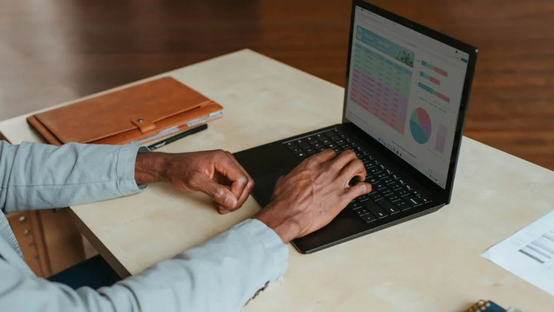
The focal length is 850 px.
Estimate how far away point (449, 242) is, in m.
1.270
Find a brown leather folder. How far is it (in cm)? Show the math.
Location: (127, 114)
Edges: (33, 127), (218, 104)
Apparent size = √((218 − 33)² + (127 − 104)²) = 186 px
Actual size ≈ 35.5 cm
Depth = focal length × actual size / apparent size = 850 × 35.5 / 186 = 162.2 cm
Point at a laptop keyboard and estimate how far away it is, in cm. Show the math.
Location: (377, 177)
Edges: (305, 136), (409, 209)
Apparent size = √((409 − 305)² + (209 − 136)²) = 127 px
Actual size ≈ 20.4 cm
Depth = focal length × actual size / apparent size = 850 × 20.4 / 127 = 136.5 cm
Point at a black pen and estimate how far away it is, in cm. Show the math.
Location: (177, 137)
Edges: (148, 148), (207, 125)
Apparent size = √((207 − 148)² + (148 − 125)²) = 63 px
Actual size ≈ 11.8 cm
Depth = focal length × actual size / apparent size = 850 × 11.8 / 63 = 159.2 cm
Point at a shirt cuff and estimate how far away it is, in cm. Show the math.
Location: (268, 245)
Edges: (249, 219), (286, 270)
Apparent size = √((286 − 249)² + (270 − 219)²) = 63 px
Actual size ≈ 9.1 cm
Depth = focal length × actual size / apparent size = 850 × 9.1 / 63 = 122.8 cm
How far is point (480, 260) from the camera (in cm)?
123.6
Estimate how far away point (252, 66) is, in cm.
189.6
